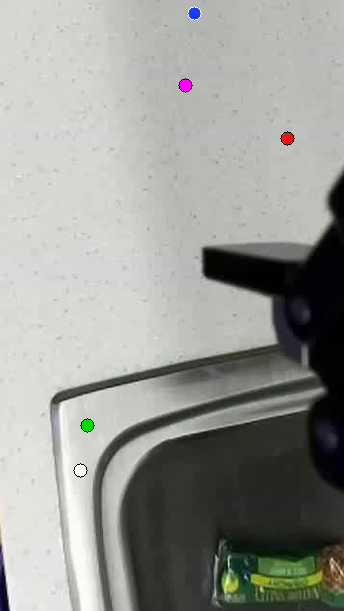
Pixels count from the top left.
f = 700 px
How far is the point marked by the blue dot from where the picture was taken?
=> I'd estimate 55.2 centimetres.
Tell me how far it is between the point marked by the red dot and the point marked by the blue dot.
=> About 12.9 centimetres apart.
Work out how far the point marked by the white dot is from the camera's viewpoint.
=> Approximately 49.6 centimetres.
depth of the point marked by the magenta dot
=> The camera is 54.4 centimetres from the point marked by the magenta dot.
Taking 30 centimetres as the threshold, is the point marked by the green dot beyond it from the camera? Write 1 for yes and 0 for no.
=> 1
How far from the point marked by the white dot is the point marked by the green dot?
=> The distance is about 2.9 centimetres.
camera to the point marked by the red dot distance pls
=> It's 56.2 centimetres away.
